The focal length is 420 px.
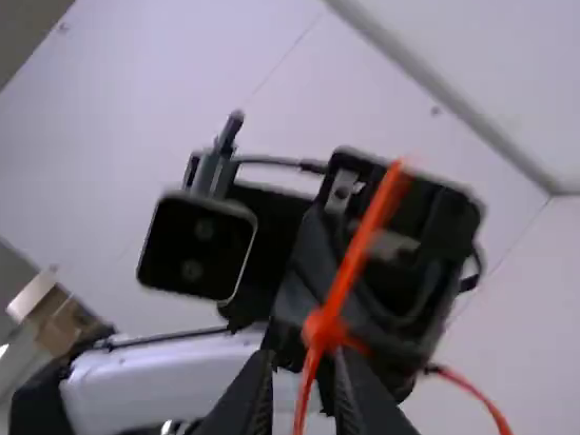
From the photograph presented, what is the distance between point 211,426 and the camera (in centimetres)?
6.1

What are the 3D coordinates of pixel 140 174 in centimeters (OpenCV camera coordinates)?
(-29.3, -8.5, 82.2)

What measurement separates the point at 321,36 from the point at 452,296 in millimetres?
779

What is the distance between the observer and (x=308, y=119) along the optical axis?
0.819m

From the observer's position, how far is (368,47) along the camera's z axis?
0.816 metres

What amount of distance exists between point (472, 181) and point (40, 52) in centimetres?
88.7

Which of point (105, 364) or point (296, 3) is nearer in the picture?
point (105, 364)

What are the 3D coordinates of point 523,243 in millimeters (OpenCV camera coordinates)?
(461, 52, 796)

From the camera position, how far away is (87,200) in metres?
0.823

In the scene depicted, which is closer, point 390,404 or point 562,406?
point 390,404

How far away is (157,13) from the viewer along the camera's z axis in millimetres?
809

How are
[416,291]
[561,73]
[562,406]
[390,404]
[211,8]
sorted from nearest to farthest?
[390,404], [416,291], [562,406], [561,73], [211,8]

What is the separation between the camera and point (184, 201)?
16.7 centimetres

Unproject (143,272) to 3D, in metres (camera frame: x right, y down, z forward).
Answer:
(-0.059, 0.022, 0.168)

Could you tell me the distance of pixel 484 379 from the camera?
0.626 m

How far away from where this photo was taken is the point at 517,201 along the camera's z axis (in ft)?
2.695

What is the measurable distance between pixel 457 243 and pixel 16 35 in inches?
66.79

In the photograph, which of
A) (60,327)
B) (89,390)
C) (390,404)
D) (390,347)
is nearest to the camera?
(390,404)

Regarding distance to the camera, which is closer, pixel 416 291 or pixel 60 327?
pixel 416 291

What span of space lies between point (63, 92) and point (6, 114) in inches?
4.64

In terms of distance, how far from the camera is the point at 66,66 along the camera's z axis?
81.2 cm

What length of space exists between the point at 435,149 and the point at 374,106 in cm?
14.7

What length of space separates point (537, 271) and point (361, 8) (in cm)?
59.4
